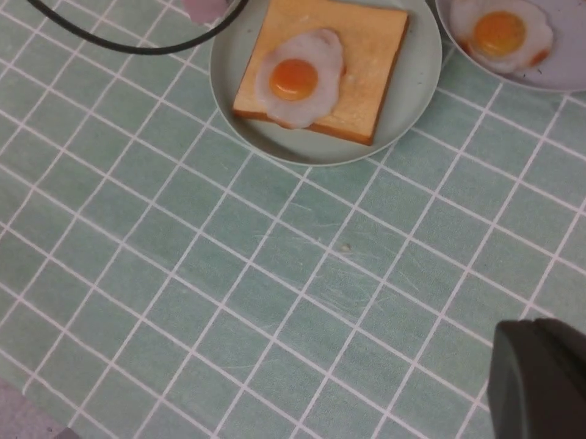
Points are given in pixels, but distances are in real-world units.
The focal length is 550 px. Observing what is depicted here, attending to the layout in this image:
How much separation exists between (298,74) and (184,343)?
227 mm

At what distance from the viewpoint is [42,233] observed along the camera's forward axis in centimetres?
47.0

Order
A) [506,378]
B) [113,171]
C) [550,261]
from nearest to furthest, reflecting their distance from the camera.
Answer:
1. [506,378]
2. [550,261]
3. [113,171]

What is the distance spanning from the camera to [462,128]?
1.427 ft

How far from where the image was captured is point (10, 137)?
500 millimetres

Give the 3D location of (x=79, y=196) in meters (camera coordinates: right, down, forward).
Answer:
(-0.180, -0.020, 0.474)

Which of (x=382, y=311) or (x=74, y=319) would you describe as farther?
(x=74, y=319)

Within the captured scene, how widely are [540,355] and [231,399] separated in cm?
34.5

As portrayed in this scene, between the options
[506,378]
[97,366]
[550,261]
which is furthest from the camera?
[97,366]

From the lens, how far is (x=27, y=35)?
52.7 centimetres

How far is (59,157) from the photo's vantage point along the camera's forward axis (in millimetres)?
487

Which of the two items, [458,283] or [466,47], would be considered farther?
[466,47]

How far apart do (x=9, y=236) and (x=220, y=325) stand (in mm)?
200

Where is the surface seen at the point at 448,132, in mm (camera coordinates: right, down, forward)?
(123, -69, 436)

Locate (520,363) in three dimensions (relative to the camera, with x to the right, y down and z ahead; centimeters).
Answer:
(3.8, 2.4, 9.1)

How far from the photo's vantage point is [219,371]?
1.363ft

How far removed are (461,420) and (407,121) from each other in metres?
0.225

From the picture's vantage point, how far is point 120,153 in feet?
1.569

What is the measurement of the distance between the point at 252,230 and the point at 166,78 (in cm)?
16.1

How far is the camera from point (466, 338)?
1.287 ft

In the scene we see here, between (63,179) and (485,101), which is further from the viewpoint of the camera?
(63,179)

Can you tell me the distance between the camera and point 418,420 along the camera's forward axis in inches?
15.09

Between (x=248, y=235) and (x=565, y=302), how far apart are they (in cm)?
23.9
